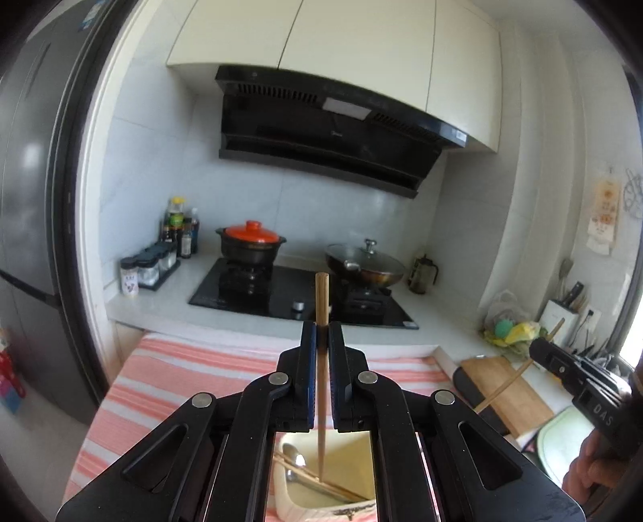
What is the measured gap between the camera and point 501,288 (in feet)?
2.642

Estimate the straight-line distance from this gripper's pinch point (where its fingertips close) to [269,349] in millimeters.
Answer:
528

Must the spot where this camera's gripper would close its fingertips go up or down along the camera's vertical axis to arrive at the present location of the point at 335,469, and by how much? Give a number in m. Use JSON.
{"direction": "down", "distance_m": 0.302}

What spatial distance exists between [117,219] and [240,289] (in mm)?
465

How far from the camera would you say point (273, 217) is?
1.083 meters

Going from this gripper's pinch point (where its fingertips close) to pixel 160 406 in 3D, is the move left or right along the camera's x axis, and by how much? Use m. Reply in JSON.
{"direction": "left", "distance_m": 0.311}

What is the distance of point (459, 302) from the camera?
925mm

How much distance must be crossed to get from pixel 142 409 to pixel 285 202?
94.9 cm

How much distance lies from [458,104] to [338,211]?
2.330 feet

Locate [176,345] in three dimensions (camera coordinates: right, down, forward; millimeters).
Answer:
(-364, 204, 535)

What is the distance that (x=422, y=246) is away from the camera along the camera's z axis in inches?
48.73

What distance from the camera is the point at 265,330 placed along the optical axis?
0.627 meters

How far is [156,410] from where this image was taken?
34.1 centimetres

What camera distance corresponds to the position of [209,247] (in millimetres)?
1066

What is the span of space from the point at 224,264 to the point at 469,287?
95.3 cm

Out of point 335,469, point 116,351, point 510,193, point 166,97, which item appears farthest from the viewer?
point 510,193

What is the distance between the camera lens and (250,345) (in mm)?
597

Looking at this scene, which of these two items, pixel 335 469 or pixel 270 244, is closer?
pixel 335 469

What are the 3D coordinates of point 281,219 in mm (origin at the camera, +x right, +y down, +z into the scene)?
(-171, -210, 1090)

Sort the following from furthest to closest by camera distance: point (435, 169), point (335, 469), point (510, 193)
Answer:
point (435, 169) → point (510, 193) → point (335, 469)

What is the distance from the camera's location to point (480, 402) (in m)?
0.474

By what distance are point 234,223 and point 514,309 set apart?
4.018 ft

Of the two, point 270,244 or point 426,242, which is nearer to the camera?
point 270,244

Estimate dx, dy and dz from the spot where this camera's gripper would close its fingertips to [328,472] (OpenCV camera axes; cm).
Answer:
(1.5, 30.2, 17.0)

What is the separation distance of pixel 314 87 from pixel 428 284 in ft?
3.261

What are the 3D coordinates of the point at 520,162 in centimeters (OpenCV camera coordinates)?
(76.3, -39.3, 64.7)

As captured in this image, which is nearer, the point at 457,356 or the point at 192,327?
the point at 192,327
